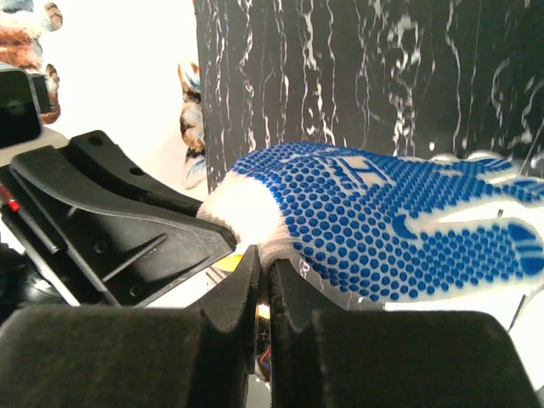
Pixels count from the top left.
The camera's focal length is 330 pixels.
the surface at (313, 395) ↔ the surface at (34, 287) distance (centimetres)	25
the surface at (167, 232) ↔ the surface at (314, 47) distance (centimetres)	30
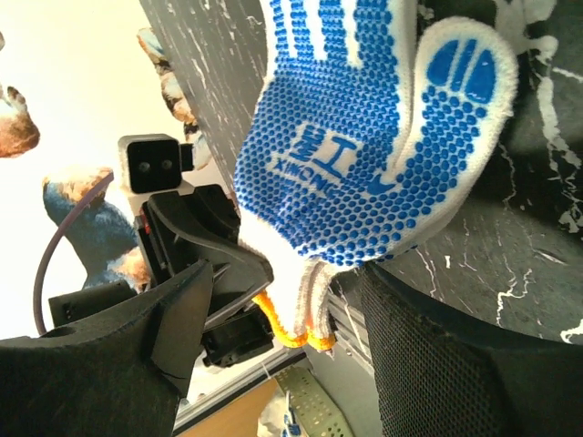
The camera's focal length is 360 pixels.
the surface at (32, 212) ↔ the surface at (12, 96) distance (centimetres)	21
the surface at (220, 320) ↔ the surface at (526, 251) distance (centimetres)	16
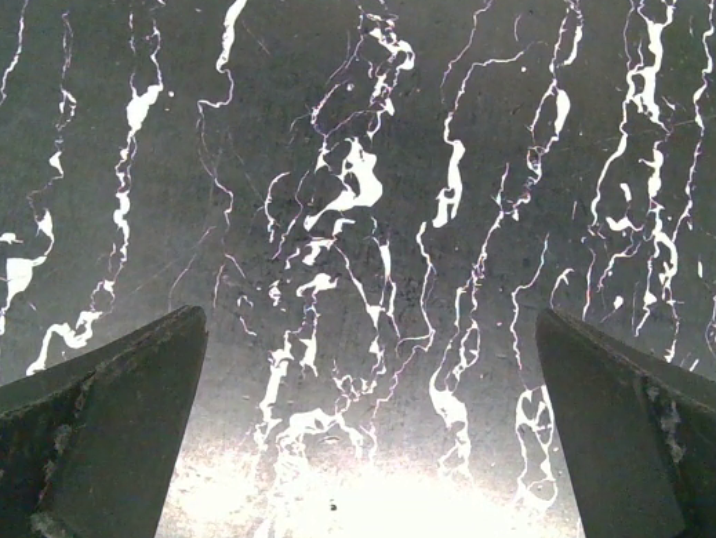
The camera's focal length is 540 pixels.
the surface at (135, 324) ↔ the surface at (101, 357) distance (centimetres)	20
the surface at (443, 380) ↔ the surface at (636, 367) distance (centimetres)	22
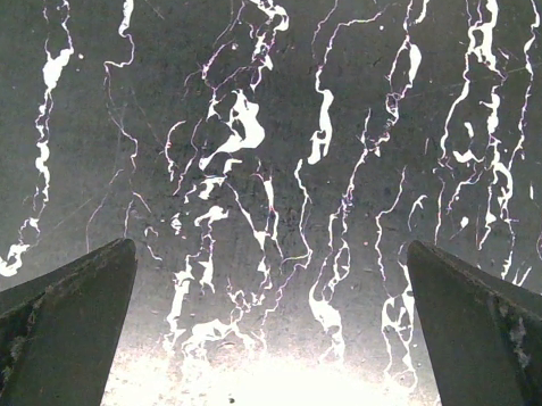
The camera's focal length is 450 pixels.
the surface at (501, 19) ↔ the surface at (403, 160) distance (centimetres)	13
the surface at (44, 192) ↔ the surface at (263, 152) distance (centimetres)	14
